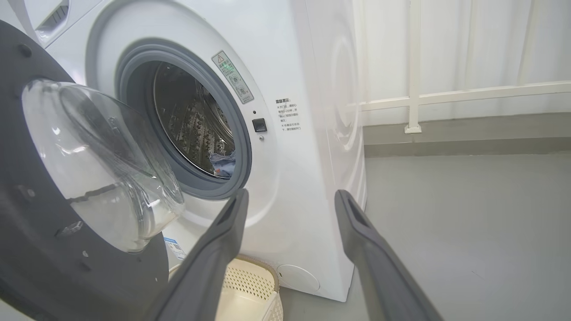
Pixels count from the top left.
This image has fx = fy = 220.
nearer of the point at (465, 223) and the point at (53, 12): the point at (53, 12)
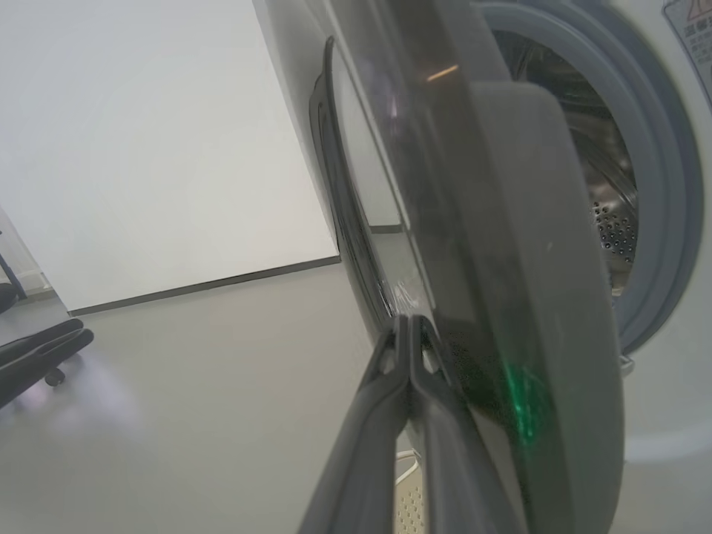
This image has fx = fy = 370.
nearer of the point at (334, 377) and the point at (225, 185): the point at (334, 377)
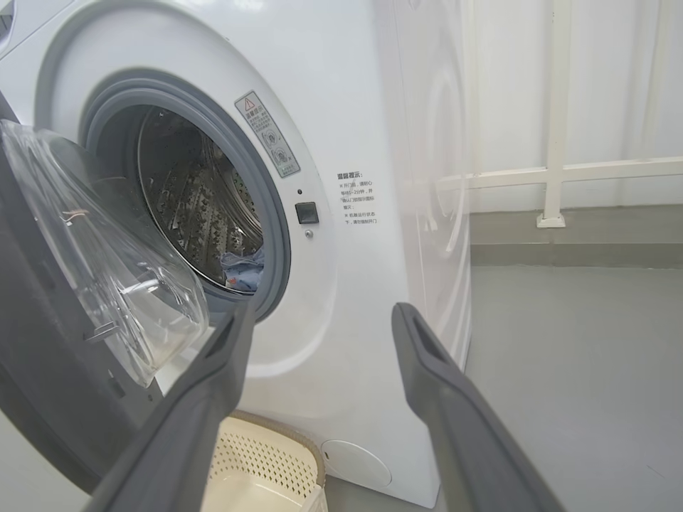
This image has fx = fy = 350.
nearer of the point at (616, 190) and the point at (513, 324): the point at (513, 324)
